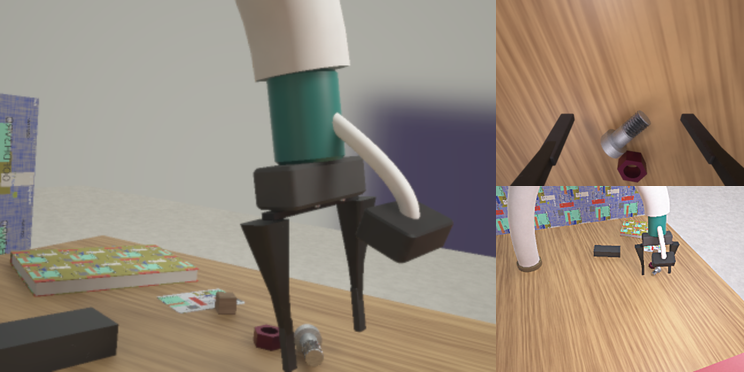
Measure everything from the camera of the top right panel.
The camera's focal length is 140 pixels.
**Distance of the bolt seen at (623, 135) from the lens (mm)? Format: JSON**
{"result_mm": 117}

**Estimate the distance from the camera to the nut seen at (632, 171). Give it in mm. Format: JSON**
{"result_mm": 145}

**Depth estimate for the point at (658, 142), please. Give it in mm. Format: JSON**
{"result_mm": 138}

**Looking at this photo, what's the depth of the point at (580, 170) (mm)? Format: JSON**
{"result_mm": 160}

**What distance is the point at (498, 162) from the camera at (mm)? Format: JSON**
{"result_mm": 169}

